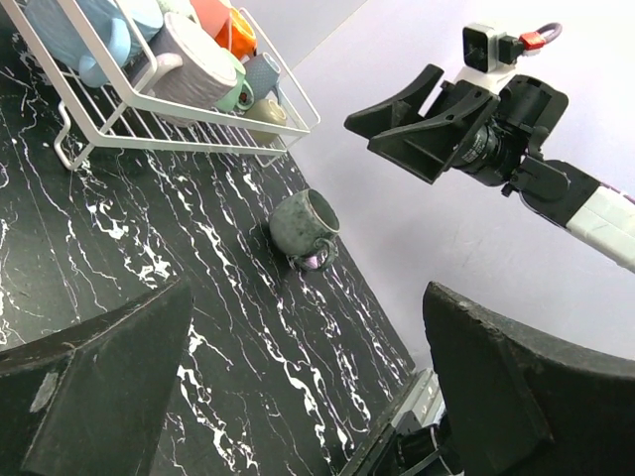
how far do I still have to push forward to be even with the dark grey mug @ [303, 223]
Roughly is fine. 29 centimetres.
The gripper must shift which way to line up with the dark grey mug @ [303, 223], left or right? Left.
